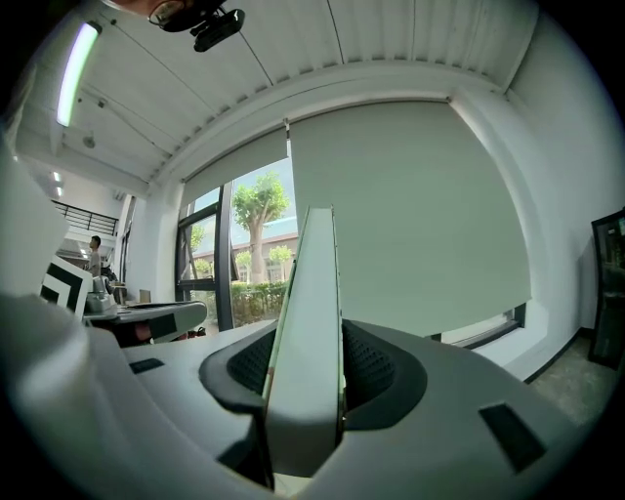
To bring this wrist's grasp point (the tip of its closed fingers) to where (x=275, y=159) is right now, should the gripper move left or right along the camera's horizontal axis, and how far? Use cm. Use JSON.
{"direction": "left", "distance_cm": 30.2}

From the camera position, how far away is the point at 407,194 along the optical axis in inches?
31.64

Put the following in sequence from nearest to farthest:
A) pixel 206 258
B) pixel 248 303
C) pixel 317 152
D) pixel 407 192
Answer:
1. pixel 407 192
2. pixel 317 152
3. pixel 248 303
4. pixel 206 258

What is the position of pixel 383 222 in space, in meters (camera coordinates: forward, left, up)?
(0.832, -0.440, 0.153)

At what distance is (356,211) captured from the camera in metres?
0.892

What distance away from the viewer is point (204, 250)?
4.873 ft

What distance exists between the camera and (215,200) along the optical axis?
1.468 m

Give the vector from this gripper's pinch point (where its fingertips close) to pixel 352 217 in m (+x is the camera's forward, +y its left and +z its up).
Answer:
(0.789, -0.266, 0.242)

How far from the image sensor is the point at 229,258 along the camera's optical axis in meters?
1.333

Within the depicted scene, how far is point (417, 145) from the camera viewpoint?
813 millimetres

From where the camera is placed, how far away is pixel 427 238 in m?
0.737

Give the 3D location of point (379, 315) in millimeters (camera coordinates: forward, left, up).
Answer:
(762, -397, -398)

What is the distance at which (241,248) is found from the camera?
1299 mm

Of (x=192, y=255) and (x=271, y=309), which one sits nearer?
(x=271, y=309)

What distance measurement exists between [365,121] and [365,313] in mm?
1459

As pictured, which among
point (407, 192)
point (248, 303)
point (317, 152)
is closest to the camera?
point (407, 192)

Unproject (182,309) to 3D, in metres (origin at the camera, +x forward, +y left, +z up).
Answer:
(0.113, 0.129, -0.062)

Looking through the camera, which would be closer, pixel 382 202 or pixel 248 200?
pixel 382 202

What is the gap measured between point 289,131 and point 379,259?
1.374 meters

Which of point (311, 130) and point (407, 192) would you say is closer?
point (407, 192)

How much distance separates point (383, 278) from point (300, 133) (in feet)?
4.481

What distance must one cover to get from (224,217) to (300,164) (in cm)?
91.2

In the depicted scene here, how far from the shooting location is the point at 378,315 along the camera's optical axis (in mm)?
764

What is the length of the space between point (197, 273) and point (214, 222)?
0.652 metres

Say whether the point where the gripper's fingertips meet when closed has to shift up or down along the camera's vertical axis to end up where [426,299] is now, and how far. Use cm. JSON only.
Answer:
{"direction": "down", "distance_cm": 24.6}

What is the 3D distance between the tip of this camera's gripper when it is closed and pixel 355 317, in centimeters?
83.0

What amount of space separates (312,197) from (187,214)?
75.76 inches
